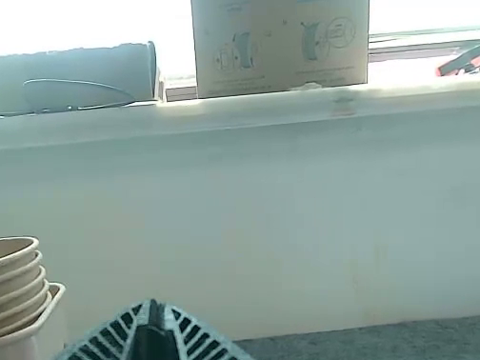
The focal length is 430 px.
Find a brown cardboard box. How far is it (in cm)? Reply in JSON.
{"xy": [280, 43], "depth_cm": 47.2}
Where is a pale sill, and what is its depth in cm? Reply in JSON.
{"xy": [251, 100], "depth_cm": 42.4}
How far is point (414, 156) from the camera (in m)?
0.470
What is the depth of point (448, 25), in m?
0.754
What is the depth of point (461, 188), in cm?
47.9
